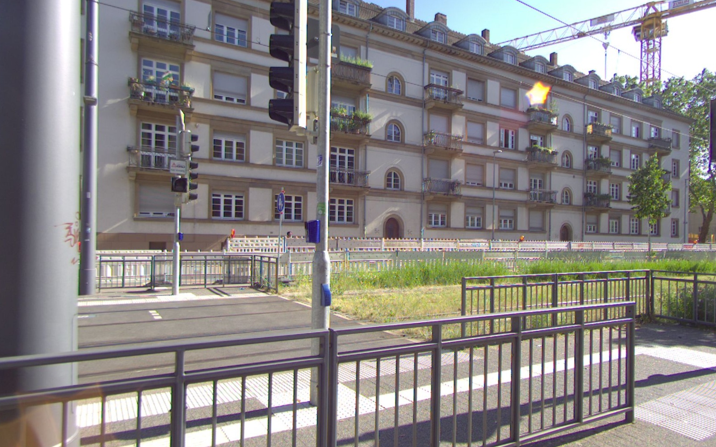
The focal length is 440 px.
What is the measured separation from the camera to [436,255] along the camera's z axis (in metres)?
15.9

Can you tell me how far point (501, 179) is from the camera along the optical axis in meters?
35.8

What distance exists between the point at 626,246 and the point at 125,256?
25.1m

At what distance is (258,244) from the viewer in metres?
15.8

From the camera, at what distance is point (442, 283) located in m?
14.3

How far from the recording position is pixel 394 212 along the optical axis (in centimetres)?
3003

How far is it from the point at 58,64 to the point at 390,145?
2878 cm

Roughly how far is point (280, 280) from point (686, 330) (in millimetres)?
9873

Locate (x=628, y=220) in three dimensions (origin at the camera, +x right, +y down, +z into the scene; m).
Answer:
(27.67, -0.23, 45.17)

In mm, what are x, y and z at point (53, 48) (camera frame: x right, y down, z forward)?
(-1243, -688, 1783)

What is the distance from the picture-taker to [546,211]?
38258 mm

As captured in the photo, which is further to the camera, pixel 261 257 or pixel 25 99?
pixel 261 257

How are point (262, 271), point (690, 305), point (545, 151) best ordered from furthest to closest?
point (545, 151)
point (262, 271)
point (690, 305)

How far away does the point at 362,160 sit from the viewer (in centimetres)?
2889

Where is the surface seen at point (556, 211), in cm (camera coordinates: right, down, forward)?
(1755, -100, 3894)

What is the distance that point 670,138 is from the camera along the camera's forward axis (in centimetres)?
4952

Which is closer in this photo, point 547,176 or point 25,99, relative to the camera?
point 25,99

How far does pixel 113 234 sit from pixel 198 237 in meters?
4.02

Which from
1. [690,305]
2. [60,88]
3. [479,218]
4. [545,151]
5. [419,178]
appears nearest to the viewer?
[60,88]

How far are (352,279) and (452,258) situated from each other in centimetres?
581

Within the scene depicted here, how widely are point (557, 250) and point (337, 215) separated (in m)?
13.1

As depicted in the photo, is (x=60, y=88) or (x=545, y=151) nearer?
(x=60, y=88)

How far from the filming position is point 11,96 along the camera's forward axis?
5.40ft
